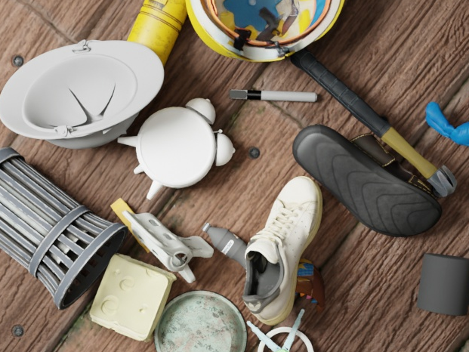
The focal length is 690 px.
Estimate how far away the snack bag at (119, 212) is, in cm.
114.4
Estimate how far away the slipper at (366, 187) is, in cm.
109.9
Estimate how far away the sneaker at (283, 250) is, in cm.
106.9
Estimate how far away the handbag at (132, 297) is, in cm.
112.1
